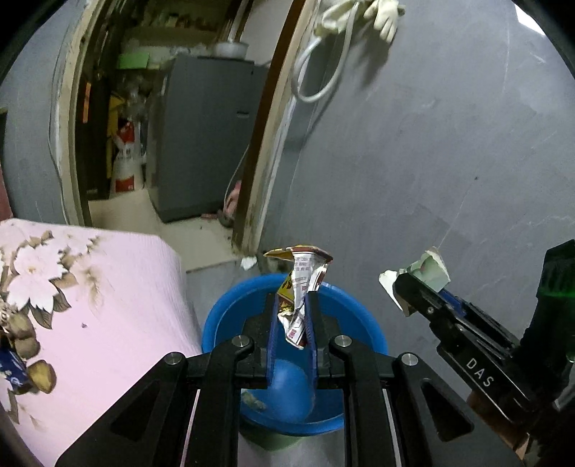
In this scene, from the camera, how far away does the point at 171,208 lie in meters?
1.020

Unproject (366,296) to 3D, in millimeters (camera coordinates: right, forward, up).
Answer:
(256, 682, -180)

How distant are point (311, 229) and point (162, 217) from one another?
775 mm

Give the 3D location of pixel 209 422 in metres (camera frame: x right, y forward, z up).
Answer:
(-0.021, 0.041, -0.048)

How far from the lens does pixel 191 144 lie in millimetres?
872

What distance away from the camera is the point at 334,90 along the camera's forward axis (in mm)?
617

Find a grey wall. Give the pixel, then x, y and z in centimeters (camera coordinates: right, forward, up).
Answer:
(431,162), at (36.1, 44.5, 20.2)

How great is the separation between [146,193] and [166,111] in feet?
2.356

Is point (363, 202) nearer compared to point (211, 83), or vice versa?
point (363, 202)

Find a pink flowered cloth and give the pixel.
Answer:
(90,305)

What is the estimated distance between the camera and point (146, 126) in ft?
3.553

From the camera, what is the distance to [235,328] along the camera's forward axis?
0.345 m

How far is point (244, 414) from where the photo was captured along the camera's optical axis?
17.9 cm

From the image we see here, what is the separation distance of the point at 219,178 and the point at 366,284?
0.871 m

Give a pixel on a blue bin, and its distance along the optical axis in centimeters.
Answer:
(223, 323), 29.9 centimeters

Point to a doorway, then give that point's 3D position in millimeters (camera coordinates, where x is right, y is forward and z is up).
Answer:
[162,126], at (-537, 731, 492)

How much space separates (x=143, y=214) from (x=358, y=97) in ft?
3.920

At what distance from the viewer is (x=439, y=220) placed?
46.1 centimetres

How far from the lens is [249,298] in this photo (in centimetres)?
35.1

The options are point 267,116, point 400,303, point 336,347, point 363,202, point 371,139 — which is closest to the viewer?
point 336,347

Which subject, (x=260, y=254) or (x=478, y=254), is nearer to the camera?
(x=478, y=254)
